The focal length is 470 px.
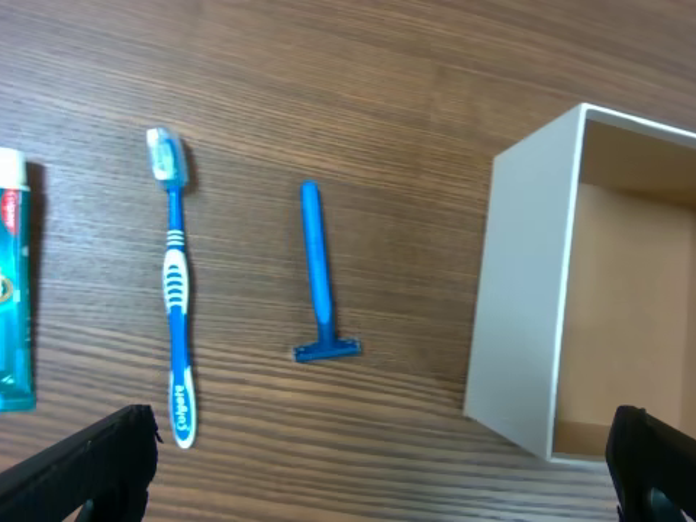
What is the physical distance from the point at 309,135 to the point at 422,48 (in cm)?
10.8

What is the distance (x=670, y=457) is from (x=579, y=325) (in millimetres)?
292

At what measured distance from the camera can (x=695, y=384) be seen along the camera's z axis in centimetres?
33.8

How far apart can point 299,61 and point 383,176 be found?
0.096 m

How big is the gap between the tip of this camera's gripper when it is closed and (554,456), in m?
0.173

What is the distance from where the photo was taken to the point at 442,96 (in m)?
0.336

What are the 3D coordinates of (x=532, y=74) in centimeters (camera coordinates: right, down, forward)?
(14.2, -14.3, 35.1)

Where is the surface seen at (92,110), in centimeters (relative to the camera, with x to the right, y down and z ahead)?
(-15.5, -9.1, 29.7)

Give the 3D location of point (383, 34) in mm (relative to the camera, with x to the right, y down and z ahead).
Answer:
(26, -162, 333)

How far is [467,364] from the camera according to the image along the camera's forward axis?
1.054 feet

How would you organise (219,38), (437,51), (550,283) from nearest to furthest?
(550,283)
(219,38)
(437,51)

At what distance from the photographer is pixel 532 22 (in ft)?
1.164

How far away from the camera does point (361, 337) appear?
0.311 m

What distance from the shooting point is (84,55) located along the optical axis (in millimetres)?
300

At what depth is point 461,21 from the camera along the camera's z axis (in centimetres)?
34.5

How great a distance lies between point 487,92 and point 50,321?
32.4 centimetres

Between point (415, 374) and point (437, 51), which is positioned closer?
point (415, 374)

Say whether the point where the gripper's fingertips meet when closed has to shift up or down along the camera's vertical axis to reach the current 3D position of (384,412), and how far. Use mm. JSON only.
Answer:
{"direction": "down", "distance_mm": 66}

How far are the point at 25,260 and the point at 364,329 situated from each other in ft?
0.653

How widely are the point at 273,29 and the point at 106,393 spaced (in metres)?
0.253

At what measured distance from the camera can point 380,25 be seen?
33.4cm

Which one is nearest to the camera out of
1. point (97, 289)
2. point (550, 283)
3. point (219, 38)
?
point (550, 283)

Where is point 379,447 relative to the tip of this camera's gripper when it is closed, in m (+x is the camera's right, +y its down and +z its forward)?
(0.014, 0.088, 0.212)

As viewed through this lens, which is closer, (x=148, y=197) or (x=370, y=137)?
(x=148, y=197)

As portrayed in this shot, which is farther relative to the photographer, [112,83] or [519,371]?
[112,83]

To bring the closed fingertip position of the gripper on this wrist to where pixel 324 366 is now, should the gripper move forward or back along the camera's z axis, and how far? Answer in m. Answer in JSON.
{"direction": "forward", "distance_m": 0.211}

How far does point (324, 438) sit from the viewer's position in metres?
0.302
